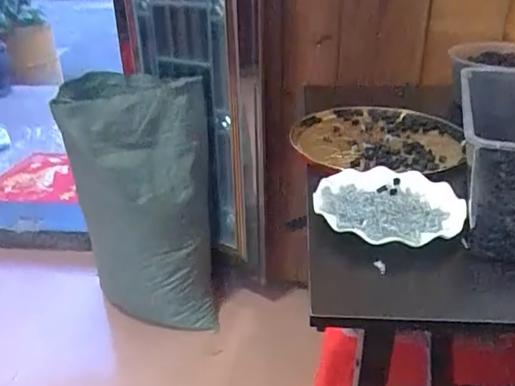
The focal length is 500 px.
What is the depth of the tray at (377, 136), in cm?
89.6
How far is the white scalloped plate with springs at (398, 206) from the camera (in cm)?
65.3
